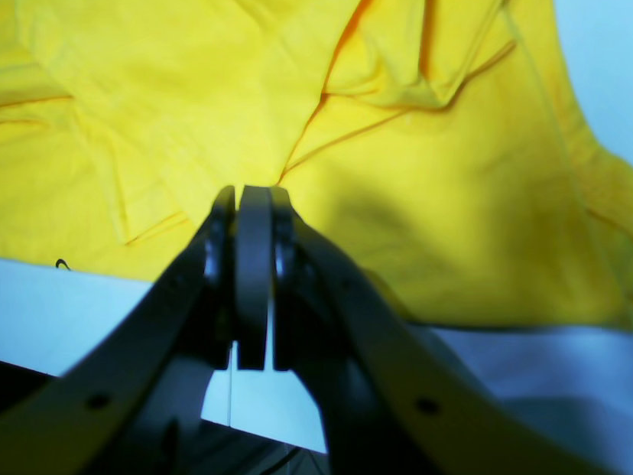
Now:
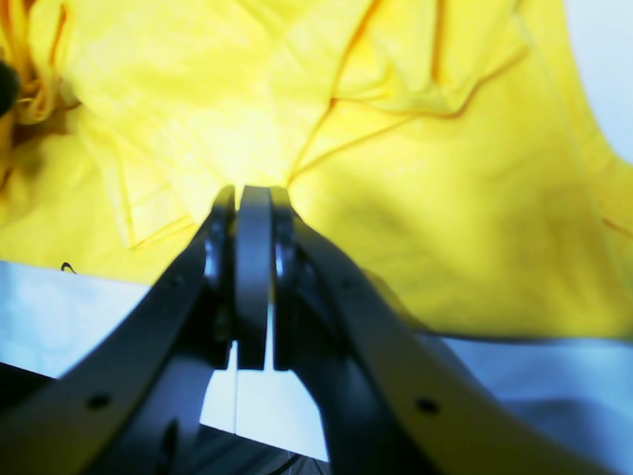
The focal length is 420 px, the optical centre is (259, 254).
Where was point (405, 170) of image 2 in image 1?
[396, 163]
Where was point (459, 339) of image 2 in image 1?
[449, 330]
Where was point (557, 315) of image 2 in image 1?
[545, 304]
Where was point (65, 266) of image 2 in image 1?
[59, 263]
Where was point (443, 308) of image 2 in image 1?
[433, 299]
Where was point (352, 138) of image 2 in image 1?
[343, 132]
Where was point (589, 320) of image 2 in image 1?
[575, 308]
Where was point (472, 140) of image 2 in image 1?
[460, 133]
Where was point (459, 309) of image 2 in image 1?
[449, 300]
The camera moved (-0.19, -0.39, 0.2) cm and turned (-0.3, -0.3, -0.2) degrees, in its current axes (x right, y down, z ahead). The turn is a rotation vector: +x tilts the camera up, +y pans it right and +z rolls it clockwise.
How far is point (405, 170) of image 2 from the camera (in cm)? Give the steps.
Same point in image 1: (396, 163)
Lens distortion: small
Corrected for the turn = (396, 163) rotated by (0.3, 0.3, 0.2) degrees = (399, 161)
Parallax in y = 161 - 170 = -9 px, too small to triangulate
Depth by eye: about 17.3 cm
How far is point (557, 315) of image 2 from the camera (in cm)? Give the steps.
Same point in image 1: (545, 304)
Lens distortion: small
Corrected for the turn = (545, 304) rotated by (0.3, 0.3, 0.2) degrees = (548, 303)
Parallax in y = 303 - 315 = -12 px
Pixels from centre = 303 - 254 = 49 px
Depth = (focal length * move down - pixels from centre * move ahead) / parallax = (420 * (-0.39) - 49 * 0.2) / (-12) = (-163.8 - 9.8) / (-12) = -173.6 / (-12) = 14.5 cm
